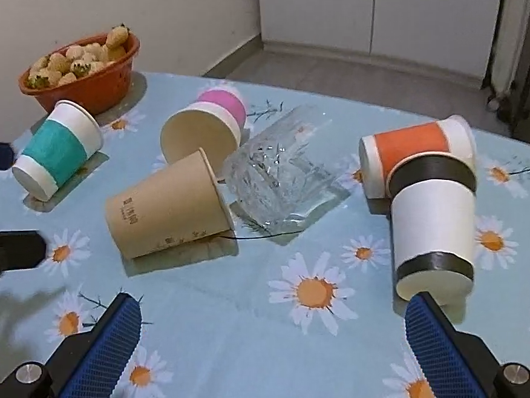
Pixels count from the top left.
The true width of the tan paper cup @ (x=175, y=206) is 5.6 centimeters.
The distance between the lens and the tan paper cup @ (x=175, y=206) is 25.9 centimeters.
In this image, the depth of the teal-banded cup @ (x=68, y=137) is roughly 33.6 centimeters.
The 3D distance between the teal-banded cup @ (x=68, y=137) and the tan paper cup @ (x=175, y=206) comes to 17.3 centimeters.
